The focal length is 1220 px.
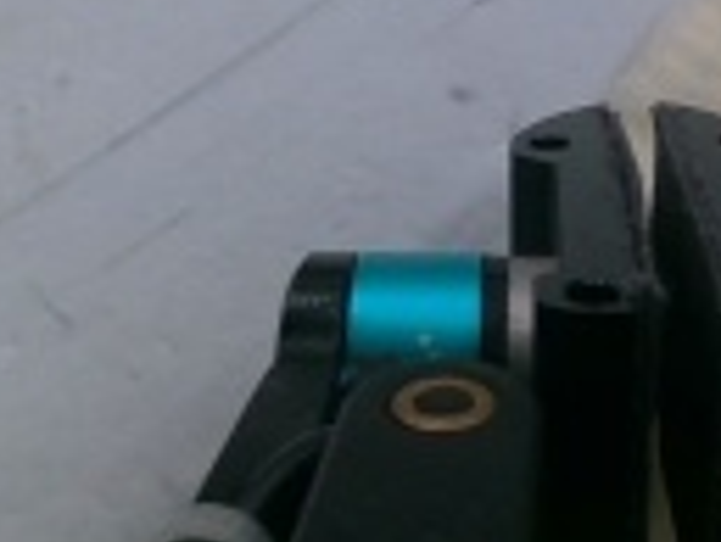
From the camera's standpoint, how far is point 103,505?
0.110 meters

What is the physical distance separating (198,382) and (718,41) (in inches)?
2.47

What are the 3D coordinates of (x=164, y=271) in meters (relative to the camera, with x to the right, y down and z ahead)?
(-0.018, 0.000, 0.119)

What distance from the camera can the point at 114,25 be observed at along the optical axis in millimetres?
131

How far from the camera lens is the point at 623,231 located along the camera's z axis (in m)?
0.083

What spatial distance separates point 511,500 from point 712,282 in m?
0.022

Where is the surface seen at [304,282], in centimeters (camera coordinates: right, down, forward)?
(-0.4, 0.1, 8.6)

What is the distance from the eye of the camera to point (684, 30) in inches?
4.91

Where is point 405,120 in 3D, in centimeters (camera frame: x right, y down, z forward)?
(0.5, -1.5, 12.3)

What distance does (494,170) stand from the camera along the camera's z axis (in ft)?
0.394

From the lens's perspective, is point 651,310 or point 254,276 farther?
point 254,276

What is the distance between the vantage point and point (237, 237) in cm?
12.0

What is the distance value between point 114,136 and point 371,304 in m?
0.051

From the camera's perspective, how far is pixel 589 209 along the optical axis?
8.6 cm

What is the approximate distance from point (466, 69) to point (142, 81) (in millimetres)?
33

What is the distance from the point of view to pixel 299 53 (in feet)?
0.419

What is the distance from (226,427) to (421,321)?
35 millimetres

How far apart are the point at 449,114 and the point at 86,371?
0.042 metres

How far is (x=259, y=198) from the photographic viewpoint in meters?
0.121
